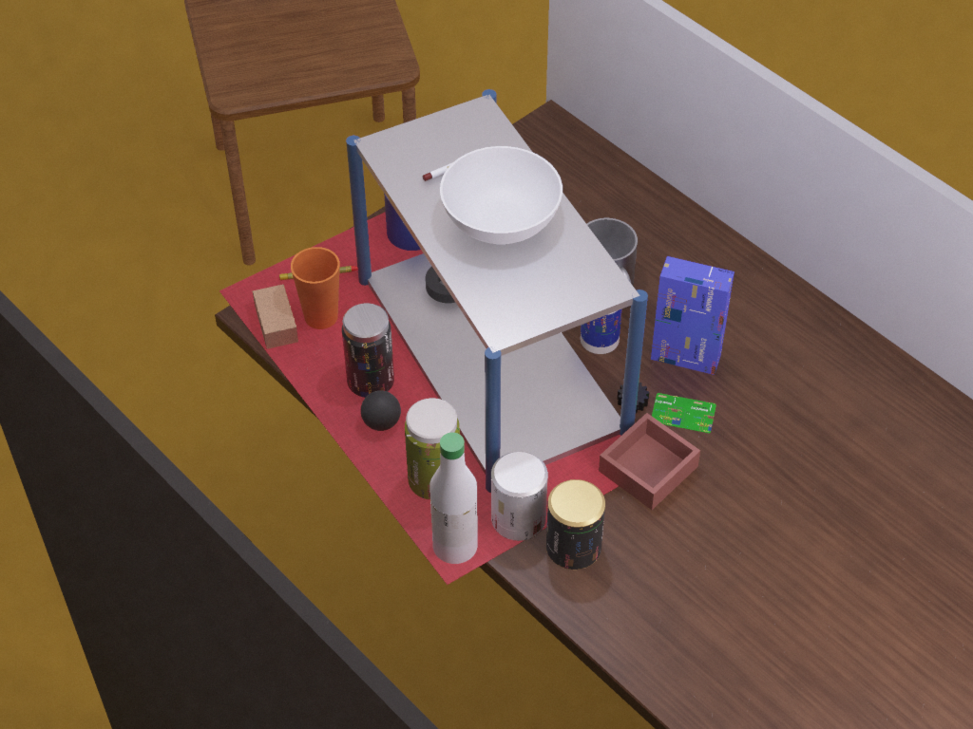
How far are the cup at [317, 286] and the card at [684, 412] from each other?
0.55 m
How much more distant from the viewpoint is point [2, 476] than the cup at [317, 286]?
1.01 m
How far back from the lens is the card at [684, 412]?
2.45 m
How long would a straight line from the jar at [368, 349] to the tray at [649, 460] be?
0.42 m
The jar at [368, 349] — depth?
2.38 m
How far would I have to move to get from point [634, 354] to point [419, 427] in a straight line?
0.30 m
